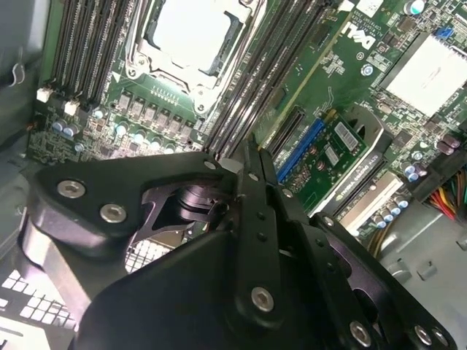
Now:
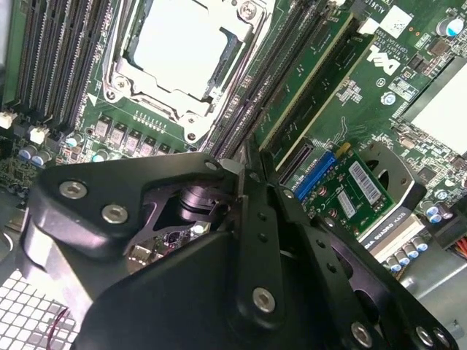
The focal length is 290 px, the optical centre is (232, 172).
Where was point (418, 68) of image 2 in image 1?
[390, 43]
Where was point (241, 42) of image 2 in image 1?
[242, 23]
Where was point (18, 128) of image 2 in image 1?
[55, 101]
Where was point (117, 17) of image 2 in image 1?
[138, 4]
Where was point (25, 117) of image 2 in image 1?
[61, 91]
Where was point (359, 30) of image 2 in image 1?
[338, 9]
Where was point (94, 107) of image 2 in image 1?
[117, 84]
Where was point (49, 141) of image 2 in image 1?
[81, 112]
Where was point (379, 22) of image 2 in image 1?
[355, 4]
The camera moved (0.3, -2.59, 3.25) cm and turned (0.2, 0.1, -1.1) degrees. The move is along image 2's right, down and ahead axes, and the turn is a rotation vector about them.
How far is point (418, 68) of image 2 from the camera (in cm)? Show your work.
Match in image 1: (390, 43)
Lens distortion: small
Corrected for the turn = (390, 43) rotated by (-0.2, -0.1, 1.1) degrees = (392, 47)
Shift in x = 392 − 418 = -26 px
Pixels from centre = 392 − 232 = 160 px
Depth = (focal length × move right − pixels from centre × move ahead) / shift = (290 × 0.3 − 160 × 3.25) / (-26) = (87 − 520) / (-26) = -433 / (-26) = 16.7 cm
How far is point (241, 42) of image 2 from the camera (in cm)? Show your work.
Match in image 1: (242, 23)
Lens distortion: small
Corrected for the turn = (242, 23) rotated by (-0.2, -0.1, 1.1) degrees = (244, 25)
Shift in y = 25 − 42 = -17 px
Pixels from centre = 25 − 172 = -147 px
Depth = (focal length × move down − pixels from centre × move ahead) / shift = (290 × (-2.59) − (-147) × 3.25) / (-17) = (-751.1 − (-477.75)) / (-17) = -273.35 / (-17) = 16.1 cm
